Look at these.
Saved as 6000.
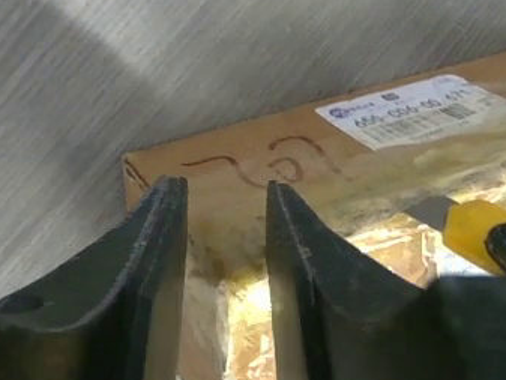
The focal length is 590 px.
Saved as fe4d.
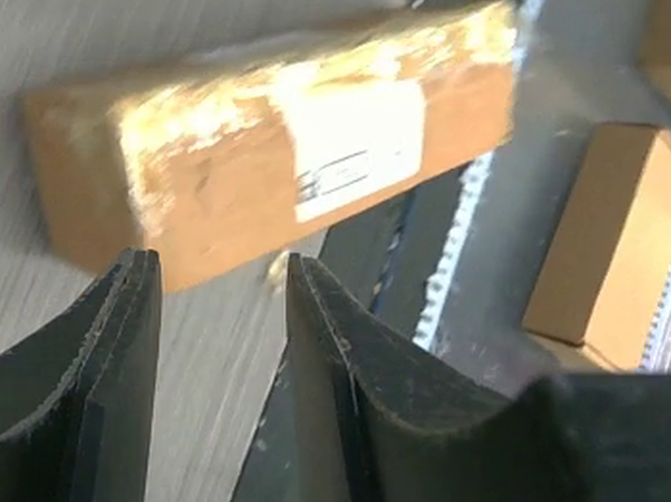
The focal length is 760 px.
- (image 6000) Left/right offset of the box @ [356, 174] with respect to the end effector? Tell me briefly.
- My estimate is 40mm right.
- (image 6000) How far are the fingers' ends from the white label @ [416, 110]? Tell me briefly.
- About 103mm straight-line.
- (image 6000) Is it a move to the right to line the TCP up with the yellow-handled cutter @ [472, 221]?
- Yes
